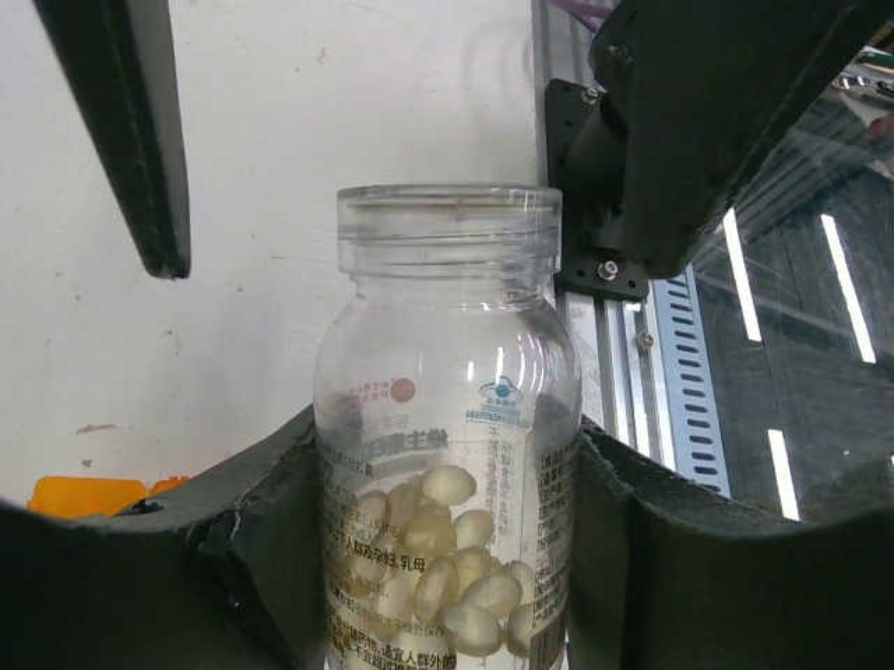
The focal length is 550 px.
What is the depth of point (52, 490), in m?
0.21
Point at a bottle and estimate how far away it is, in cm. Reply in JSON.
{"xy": [449, 373], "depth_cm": 8.7}
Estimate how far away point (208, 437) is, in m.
0.27
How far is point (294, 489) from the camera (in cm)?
9.3
